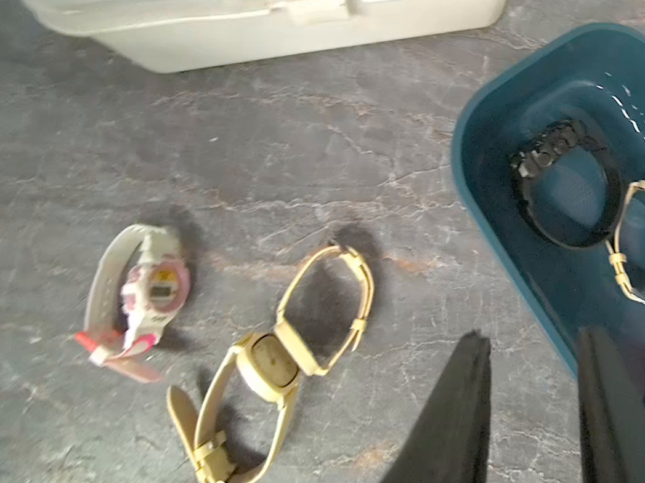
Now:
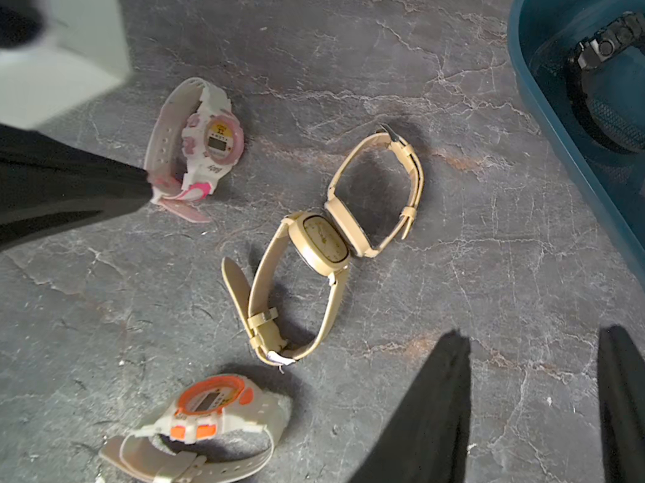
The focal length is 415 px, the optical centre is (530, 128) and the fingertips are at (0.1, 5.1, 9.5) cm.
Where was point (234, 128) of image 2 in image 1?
[178, 271]
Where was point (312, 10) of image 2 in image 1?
[264, 118]
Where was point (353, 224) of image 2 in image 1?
[301, 347]
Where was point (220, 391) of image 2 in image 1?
out of view
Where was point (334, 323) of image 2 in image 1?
[284, 444]
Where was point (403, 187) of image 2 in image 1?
[354, 295]
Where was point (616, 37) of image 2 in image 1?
[553, 149]
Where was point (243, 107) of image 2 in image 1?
[191, 222]
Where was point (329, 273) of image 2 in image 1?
[278, 398]
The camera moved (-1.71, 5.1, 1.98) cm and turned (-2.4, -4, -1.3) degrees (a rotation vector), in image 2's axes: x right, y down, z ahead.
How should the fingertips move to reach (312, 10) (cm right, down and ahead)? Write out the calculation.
Same point in image 1: (264, 118)
Lens distortion: small, but non-square pixels can throw off triangulation
Depth ≈ 27.3 cm
Right of the camera ≈ -14.4 cm
Down from the camera ≈ -7.3 cm
Offset = (right, down, depth) − fingertips = (-14.4, -7.3, 27.3) − (0.1, 5.1, 9.5) = (-14.5, -12.4, 17.8) cm
Between the fingers? no
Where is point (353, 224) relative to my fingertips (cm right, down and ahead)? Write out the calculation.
Same point in image 1: (301, 347)
Lens distortion: small, but non-square pixels can throw off triangulation
Depth ≈ 21.0 cm
Right of the camera ≈ -9.0 cm
Down from the camera ≈ 4.5 cm
Offset = (right, down, depth) − fingertips = (-9.0, 4.5, 21.0) − (0.1, 5.1, 9.5) = (-9.1, -0.6, 11.5) cm
Between the fingers? no
